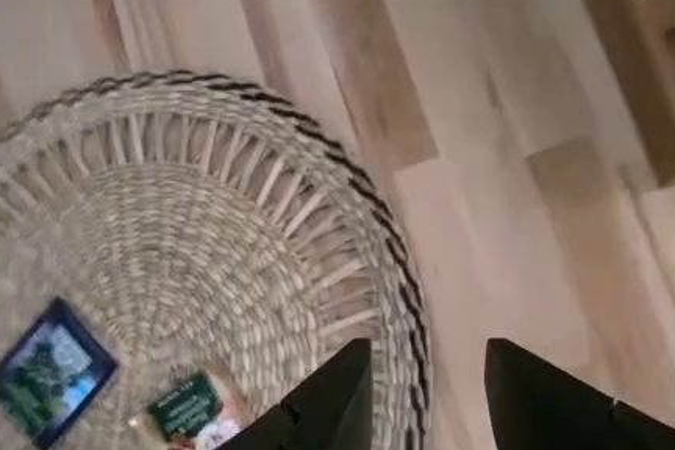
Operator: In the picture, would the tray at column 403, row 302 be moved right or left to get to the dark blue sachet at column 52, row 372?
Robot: left
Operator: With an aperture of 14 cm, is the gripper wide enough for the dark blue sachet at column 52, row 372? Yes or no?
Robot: yes
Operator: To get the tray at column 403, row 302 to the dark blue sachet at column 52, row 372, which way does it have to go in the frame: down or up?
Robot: down
